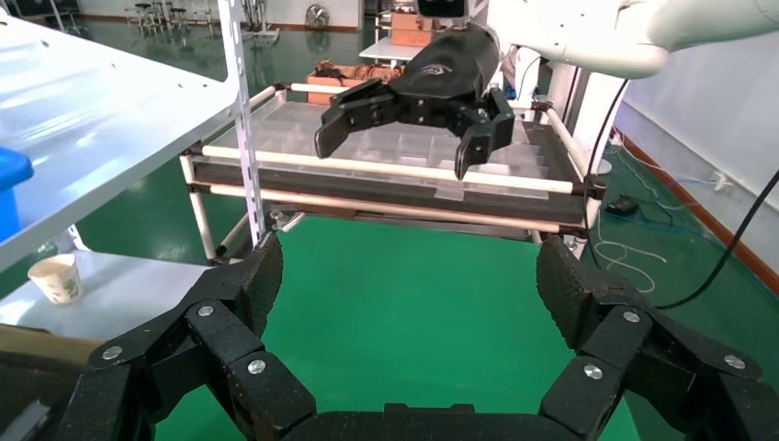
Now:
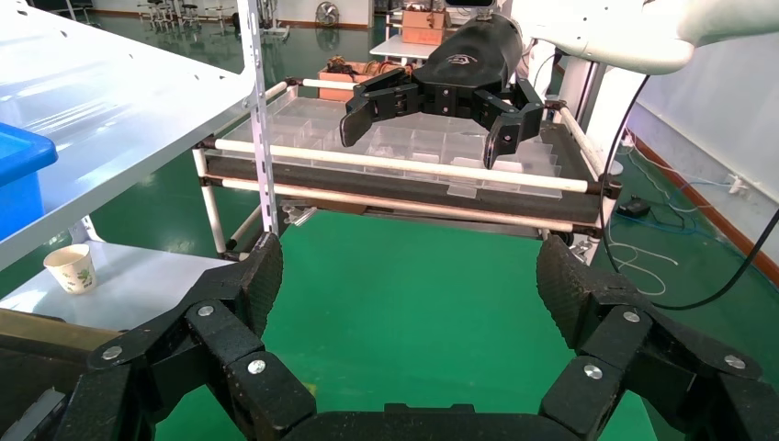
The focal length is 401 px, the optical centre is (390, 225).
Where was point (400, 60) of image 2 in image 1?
[389, 62]
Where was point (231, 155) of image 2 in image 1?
[219, 161]
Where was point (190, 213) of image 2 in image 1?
[179, 220]
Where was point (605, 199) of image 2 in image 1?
[590, 200]
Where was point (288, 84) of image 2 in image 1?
[277, 88]
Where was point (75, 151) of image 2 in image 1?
[56, 163]
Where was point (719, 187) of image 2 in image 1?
[705, 185]
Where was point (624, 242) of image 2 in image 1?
[613, 240]
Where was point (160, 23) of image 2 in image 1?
[148, 27]
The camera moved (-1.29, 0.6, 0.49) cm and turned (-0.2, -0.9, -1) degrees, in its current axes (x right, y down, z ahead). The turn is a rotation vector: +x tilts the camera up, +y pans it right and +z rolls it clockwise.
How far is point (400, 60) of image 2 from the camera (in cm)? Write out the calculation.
Same point in image 1: (389, 62)
Lens distortion: small
Corrected for the turn = (389, 62) rotated by (0.2, 0.9, 1) degrees = (398, 60)
Parallax in x = 398 - 400 = -2 px, too small to triangulate
Depth by eye ≈ 350.5 cm
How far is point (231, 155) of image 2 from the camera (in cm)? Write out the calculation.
Same point in image 1: (219, 161)
Lens distortion: small
Corrected for the turn = (219, 161) rotated by (0.2, 0.9, 1) degrees = (227, 157)
Parallax in x = 227 - 231 = -4 px, too small to triangulate
Depth by eye ≈ 111.7 cm
